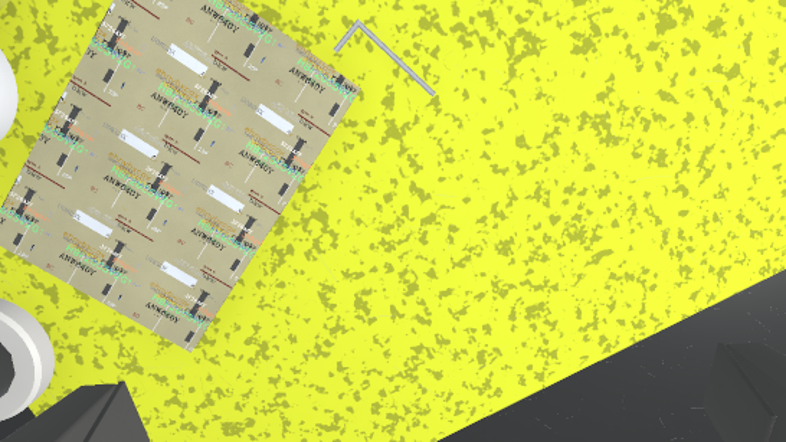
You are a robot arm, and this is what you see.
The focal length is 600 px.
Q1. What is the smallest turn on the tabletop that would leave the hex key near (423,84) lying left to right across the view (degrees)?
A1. ~41 deg.

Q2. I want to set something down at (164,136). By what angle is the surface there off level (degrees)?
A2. ~0 deg.

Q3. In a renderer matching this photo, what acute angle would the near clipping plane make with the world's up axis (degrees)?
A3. ~80 deg.

